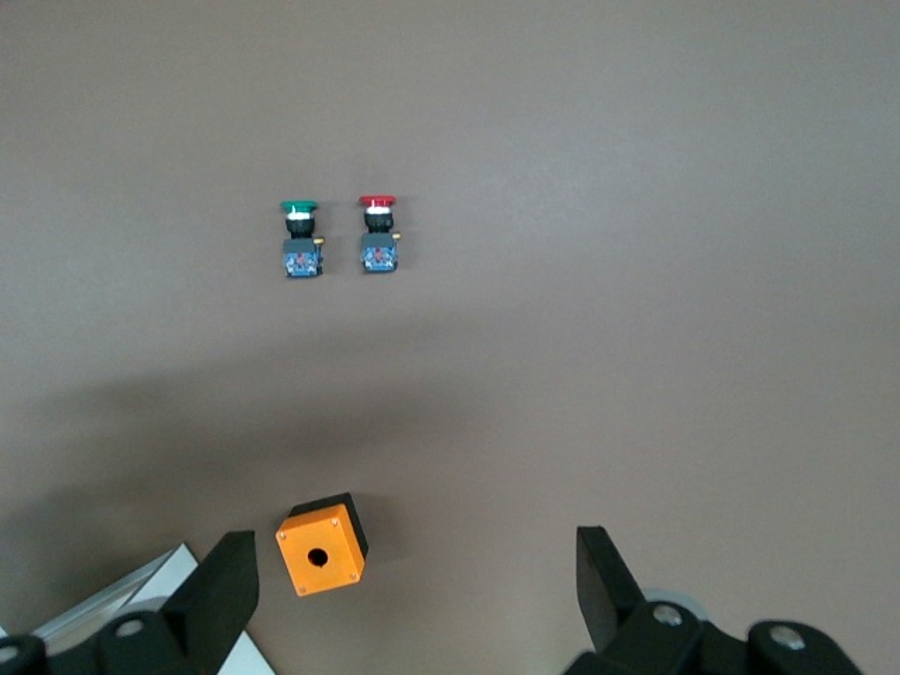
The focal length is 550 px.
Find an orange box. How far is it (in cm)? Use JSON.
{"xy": [319, 537], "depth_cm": 57.9}
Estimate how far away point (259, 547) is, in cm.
64.9
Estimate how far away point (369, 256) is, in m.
0.562
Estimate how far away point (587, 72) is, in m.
0.555
